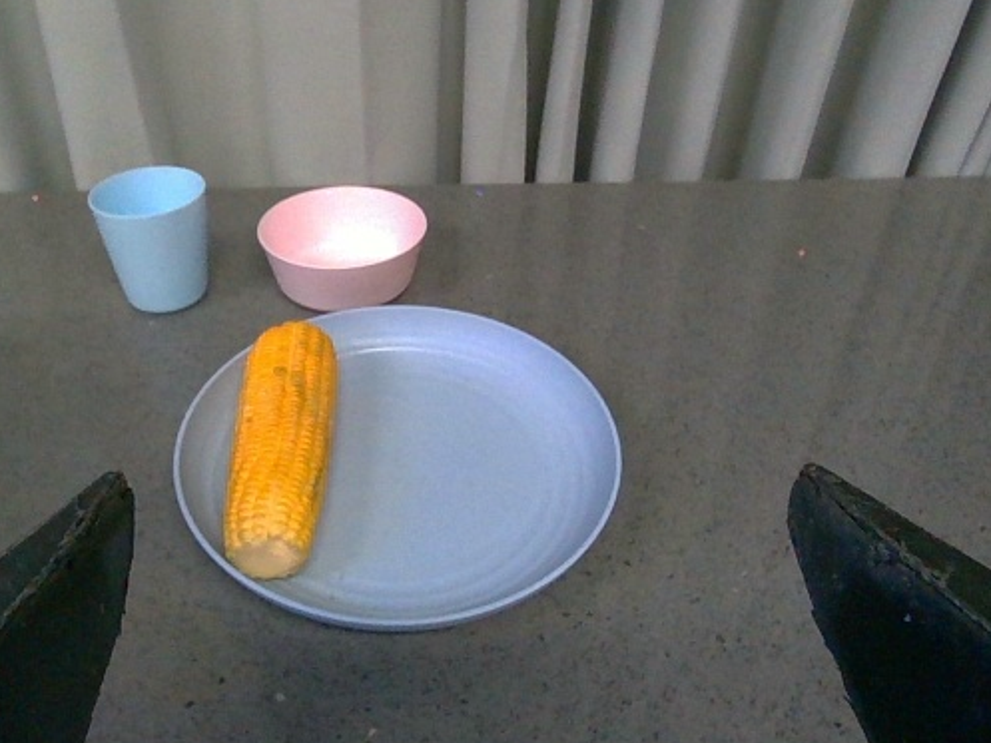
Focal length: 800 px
Q1. From the jaws, how far left or right is the plate seen at (493, 463)? Roughly is fine. Spell it out.
A1. Right by forty-four millimetres.

Q2. Test item: indicate whether the corn seen at (284, 445) is located left or right of the gripper.
A2. Left.

Q3. How far forward is the corn seen at (284, 445), measured from the fingertips along where the gripper points? Roughly is fine. Spell it out.
A3. Two hundred fifteen millimetres.

